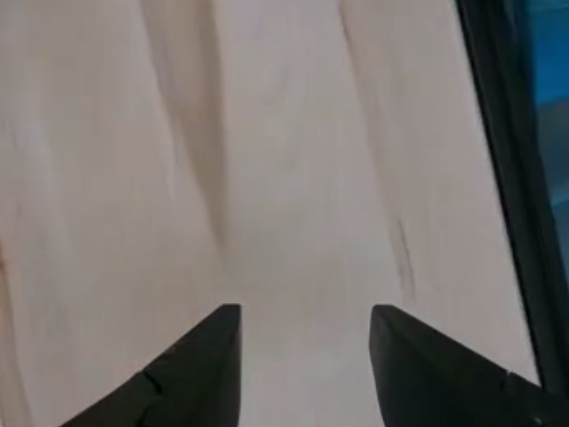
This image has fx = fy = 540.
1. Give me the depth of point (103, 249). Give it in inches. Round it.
That's 9 inches.
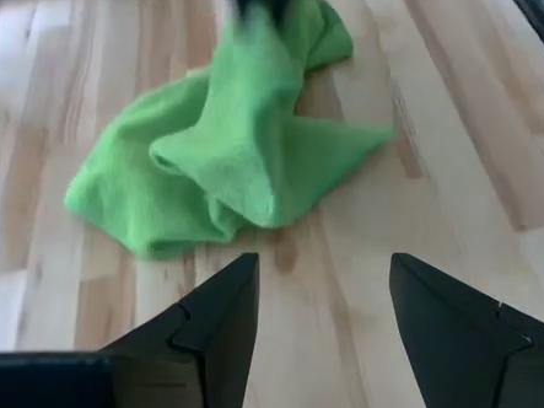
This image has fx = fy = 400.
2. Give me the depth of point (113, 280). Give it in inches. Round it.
That's 12 inches.
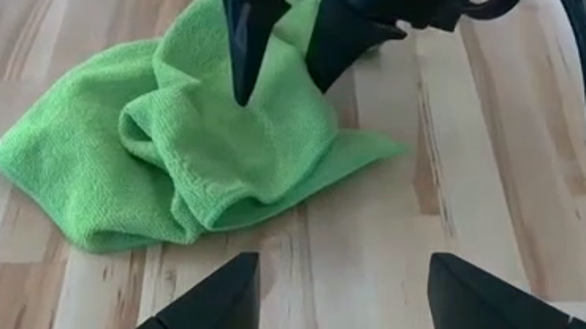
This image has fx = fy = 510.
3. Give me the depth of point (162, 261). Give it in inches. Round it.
That's 12 inches.
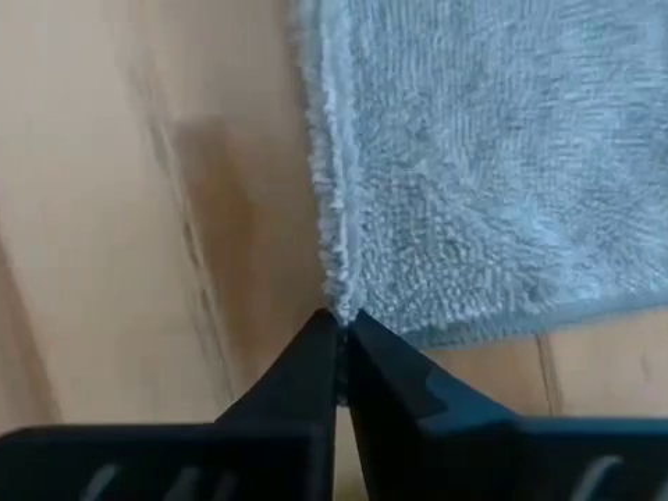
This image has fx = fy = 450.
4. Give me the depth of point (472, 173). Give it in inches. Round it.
That's 4 inches.
